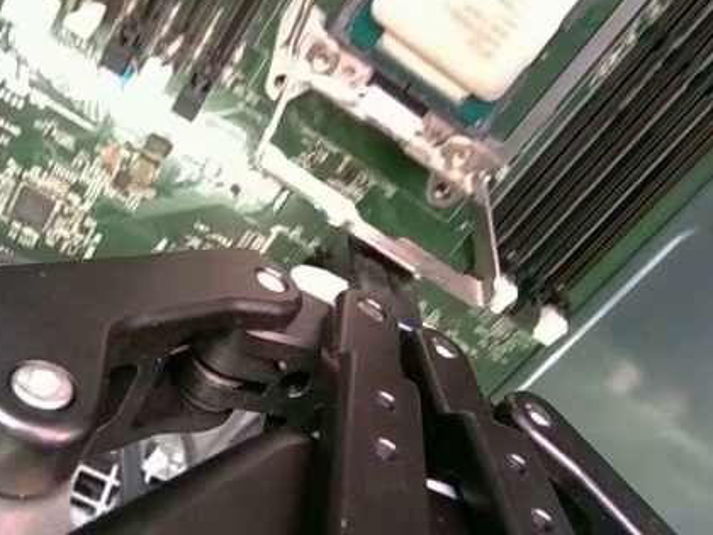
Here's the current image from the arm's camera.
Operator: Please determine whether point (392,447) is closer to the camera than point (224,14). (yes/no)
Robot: Yes.
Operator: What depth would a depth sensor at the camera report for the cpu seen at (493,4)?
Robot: 17.5 cm.
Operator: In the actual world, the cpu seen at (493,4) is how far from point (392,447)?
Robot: 13.0 cm.
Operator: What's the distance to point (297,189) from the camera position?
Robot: 20.1 cm.
